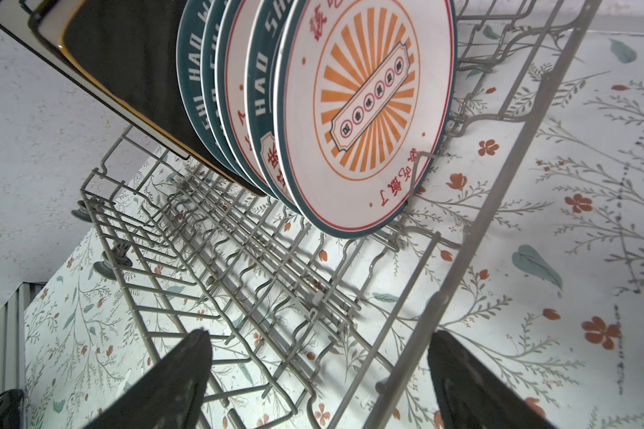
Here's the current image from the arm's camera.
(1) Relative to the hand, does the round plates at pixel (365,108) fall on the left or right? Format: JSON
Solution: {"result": "right"}
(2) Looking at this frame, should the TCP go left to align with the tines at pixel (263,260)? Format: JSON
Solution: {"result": true}
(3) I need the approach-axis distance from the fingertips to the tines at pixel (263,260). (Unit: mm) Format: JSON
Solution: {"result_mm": 162}
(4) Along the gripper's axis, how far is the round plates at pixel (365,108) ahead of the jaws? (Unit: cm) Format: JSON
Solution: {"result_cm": 12.3}
